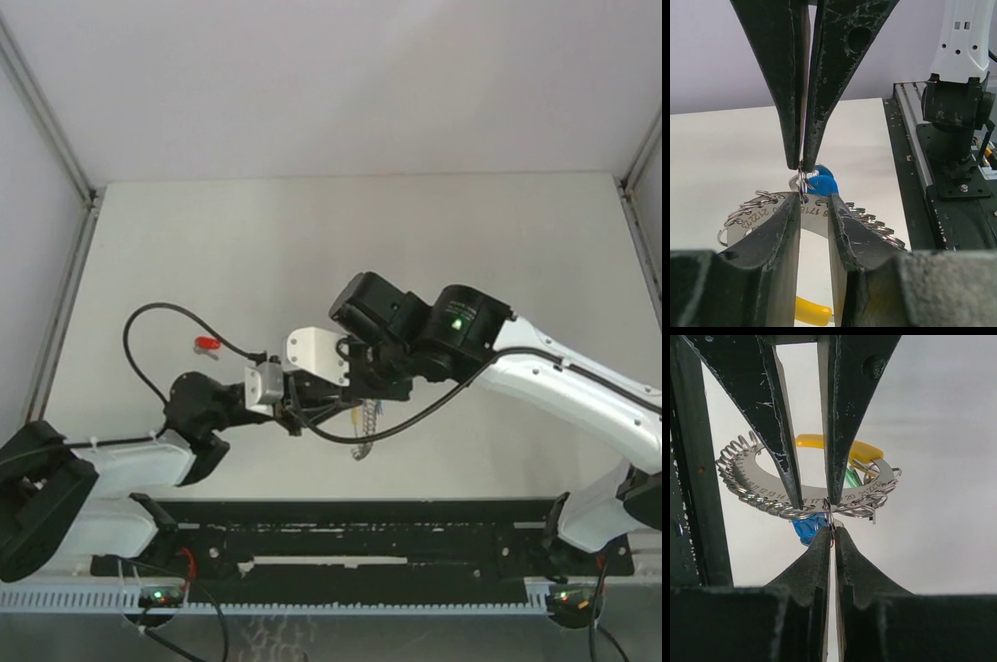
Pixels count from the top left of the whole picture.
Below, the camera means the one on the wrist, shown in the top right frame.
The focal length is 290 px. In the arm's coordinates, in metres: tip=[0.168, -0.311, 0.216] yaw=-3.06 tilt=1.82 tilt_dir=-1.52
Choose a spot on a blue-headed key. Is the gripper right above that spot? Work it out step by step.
Blue-headed key: at (824, 183)
Spot straight below the gripper: (813, 199)
Gap right in the image ≈ 0.006 m
Gap up in the image ≈ 0.013 m
Image right, in the arm's axes = (cos(yaw), sin(yaw)) = (cos(-3.06), sin(-3.06)) = (-0.997, -0.082)
Image up, in the arm's axes = (-sin(yaw), cos(yaw)) = (0.082, -0.997)
Move = gap right · image right + gap up · image up = 0.006 · (-0.997, -0.082) + 0.013 · (0.082, -0.997) = (-0.005, -0.013) m
Target = tip + move = (0.168, -0.311) + (-0.005, -0.013) = (0.163, -0.324) m
Distance to move = √((-0.005)² + (-0.013)²) = 0.014 m
Lined up (within 0.02 m)? 0.014 < 0.02, so yes
